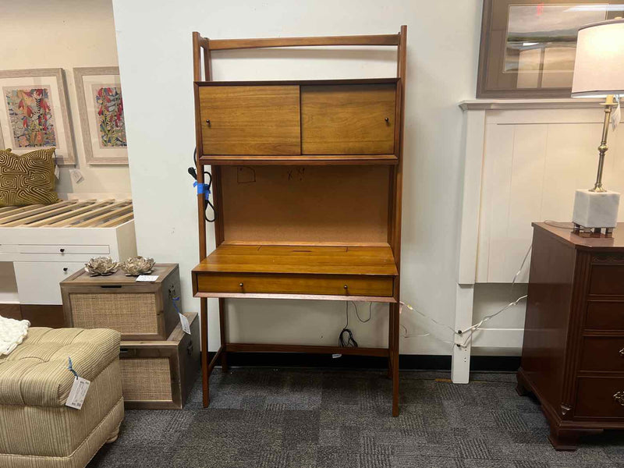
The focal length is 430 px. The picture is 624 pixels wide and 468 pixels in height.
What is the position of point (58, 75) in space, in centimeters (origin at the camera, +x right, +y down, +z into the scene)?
(-181, -114, 306)

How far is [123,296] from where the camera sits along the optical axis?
6.49 feet

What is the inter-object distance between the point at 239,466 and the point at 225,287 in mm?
698

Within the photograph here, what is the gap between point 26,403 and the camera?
1.45 meters

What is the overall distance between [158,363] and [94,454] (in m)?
0.43

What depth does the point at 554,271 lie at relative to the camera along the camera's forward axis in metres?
1.78

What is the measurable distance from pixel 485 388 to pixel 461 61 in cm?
161

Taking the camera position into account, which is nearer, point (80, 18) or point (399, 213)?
point (399, 213)

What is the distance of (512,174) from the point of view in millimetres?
2018

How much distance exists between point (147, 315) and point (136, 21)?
1.39m

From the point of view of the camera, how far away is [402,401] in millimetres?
2080

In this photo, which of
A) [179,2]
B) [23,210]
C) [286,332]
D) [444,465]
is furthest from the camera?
[23,210]

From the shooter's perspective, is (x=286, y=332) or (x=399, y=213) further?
(x=286, y=332)

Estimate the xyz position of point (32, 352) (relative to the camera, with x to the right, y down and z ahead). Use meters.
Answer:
(-1.04, 0.44, 1.59)

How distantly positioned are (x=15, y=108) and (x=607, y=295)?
3821 mm

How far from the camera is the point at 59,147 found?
10.5ft

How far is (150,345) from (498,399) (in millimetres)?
1682

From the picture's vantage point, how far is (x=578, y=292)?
1.63 m

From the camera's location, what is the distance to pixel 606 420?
171cm

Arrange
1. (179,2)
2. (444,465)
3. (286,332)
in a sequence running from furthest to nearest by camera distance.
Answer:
(286,332)
(179,2)
(444,465)

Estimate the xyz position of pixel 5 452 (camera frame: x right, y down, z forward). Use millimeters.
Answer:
(-1083, 769, 1509)

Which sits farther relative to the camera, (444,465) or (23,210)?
(23,210)

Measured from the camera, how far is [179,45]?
2.04 meters
